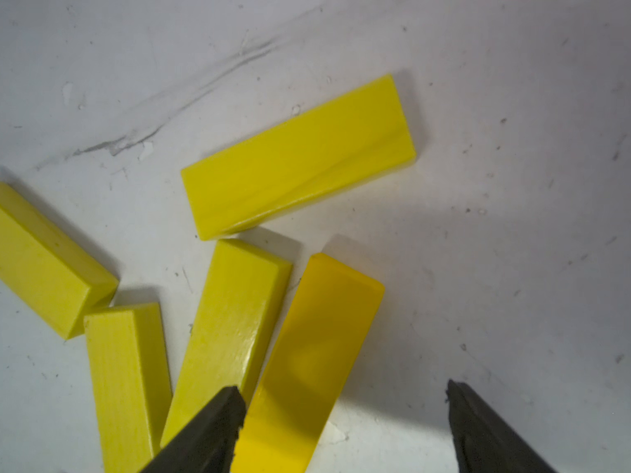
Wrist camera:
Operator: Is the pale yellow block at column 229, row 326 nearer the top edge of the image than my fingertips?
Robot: yes
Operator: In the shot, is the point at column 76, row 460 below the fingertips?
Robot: yes
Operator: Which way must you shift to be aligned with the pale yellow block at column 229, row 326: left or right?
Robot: left
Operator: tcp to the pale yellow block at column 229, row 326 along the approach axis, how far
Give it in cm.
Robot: 2.6 centimetres
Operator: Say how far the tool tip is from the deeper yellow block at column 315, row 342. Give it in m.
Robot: 0.021 metres
